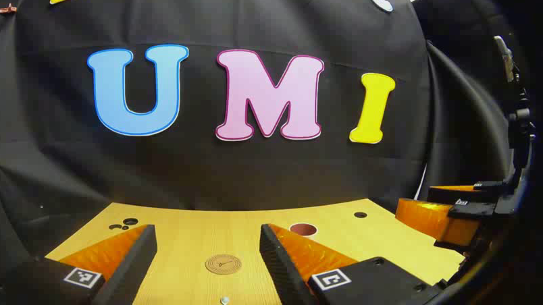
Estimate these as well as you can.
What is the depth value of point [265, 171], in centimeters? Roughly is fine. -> About 76 centimeters from the camera.
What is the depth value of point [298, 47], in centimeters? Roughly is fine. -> About 65 centimeters from the camera.
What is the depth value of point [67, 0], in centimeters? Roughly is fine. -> About 30 centimeters from the camera.
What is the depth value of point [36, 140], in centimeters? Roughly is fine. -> About 39 centimeters from the camera.
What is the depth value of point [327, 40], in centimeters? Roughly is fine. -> About 67 centimeters from the camera.
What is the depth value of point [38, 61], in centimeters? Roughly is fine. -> About 33 centimeters from the camera.
